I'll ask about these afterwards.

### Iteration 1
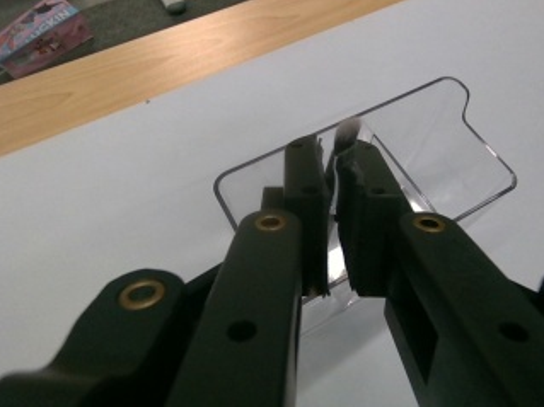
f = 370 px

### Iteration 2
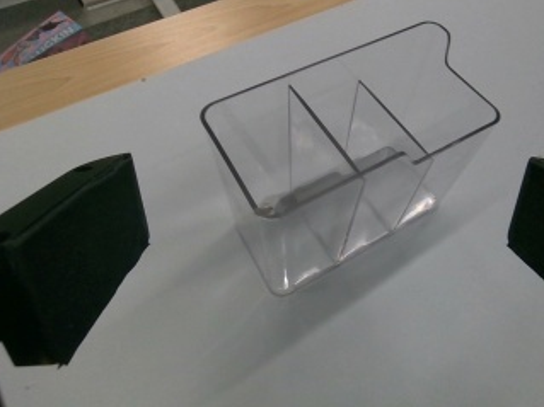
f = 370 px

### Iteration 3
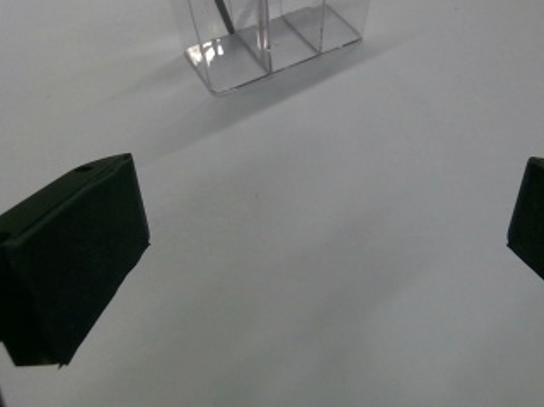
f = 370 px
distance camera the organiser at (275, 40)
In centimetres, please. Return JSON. {"estimate_cm": 24.1}
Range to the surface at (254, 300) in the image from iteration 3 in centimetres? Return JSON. {"estimate_cm": 18.0}
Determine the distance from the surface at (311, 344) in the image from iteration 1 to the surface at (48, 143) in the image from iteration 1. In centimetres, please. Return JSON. {"estimate_cm": 23.8}
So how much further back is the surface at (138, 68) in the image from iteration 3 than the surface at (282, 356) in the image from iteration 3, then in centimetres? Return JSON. {"estimate_cm": 11.0}
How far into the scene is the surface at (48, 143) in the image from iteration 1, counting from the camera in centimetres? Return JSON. {"estimate_cm": 28.9}
